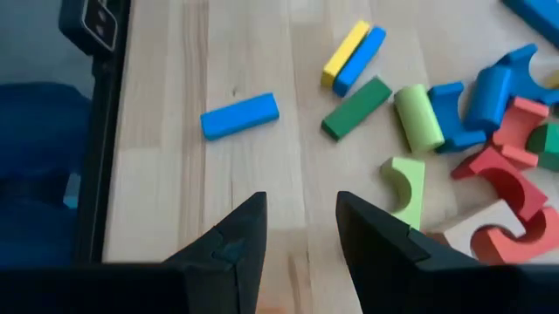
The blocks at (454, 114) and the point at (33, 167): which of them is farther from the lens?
the point at (33, 167)
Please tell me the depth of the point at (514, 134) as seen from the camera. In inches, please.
10.3 inches
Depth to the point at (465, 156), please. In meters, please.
0.271 meters
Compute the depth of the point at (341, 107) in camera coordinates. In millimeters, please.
274 millimeters
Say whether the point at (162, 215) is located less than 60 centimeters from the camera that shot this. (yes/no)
yes
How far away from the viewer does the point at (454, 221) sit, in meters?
0.239 meters
